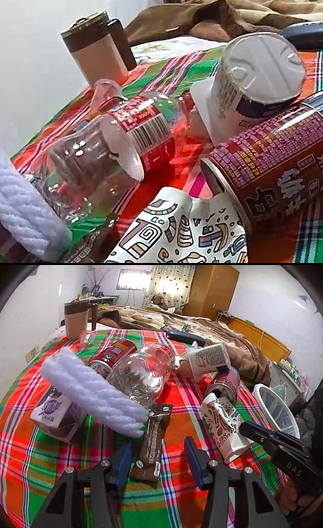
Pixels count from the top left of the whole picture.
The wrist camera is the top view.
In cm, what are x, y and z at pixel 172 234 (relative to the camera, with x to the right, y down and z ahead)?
(0.4, 4.6, 13.4)

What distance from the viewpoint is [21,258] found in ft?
0.755

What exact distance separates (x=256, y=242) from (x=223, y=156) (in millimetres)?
48

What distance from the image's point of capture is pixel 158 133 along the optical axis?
21.8 centimetres

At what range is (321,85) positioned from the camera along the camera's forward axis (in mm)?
265

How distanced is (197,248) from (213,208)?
0.022 metres

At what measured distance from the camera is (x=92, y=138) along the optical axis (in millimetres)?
215

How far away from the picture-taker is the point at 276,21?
2.414 ft

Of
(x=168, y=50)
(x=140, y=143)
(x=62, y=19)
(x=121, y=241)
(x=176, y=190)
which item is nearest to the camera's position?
(x=121, y=241)

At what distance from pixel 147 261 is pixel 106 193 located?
3.94 inches

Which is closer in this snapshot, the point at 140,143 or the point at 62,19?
the point at 140,143

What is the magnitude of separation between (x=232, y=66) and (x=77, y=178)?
0.123m

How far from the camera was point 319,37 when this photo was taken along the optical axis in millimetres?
349

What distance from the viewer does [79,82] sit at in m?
1.701

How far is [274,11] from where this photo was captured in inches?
35.76

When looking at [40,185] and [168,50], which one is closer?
[40,185]

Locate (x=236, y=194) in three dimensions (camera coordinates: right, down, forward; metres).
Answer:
(0.033, 0.028, 0.134)
